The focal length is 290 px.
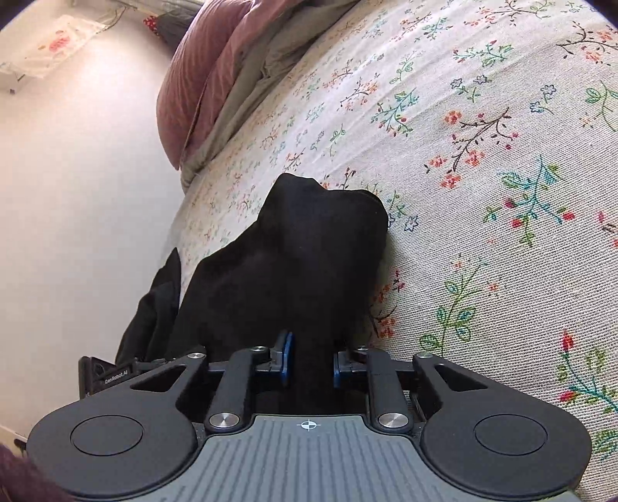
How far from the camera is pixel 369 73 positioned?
0.232m

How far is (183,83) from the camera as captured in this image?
67.5 centimetres

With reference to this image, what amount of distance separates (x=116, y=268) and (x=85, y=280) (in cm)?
18.3

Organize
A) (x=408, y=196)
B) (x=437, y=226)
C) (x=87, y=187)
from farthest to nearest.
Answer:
(x=87, y=187)
(x=408, y=196)
(x=437, y=226)

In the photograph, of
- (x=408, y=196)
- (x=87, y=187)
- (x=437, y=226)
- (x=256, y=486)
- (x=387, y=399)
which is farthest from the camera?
(x=87, y=187)

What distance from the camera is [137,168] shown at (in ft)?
4.599

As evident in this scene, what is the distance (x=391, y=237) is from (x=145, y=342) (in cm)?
46.8

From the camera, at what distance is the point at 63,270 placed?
1045mm

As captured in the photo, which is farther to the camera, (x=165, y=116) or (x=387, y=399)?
(x=165, y=116)

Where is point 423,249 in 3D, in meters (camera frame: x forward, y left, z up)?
(0.132, -0.054, 0.009)

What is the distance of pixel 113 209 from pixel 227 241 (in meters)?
1.331

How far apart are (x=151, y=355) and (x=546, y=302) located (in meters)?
0.526

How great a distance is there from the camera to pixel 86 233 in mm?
1160

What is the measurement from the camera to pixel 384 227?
13.7 cm

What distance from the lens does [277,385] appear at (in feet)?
0.302

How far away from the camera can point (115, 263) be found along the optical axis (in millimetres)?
1246

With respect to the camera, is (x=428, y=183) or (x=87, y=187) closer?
(x=428, y=183)

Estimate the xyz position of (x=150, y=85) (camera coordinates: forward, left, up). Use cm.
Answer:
(152.9, 115.1, 131.2)

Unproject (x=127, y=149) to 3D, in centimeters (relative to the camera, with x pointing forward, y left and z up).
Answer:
(136.5, 109.8, 70.8)

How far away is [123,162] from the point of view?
134.3cm

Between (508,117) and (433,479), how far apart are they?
154 mm

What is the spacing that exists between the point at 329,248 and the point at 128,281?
4.898 ft

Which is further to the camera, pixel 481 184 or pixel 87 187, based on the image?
pixel 87 187
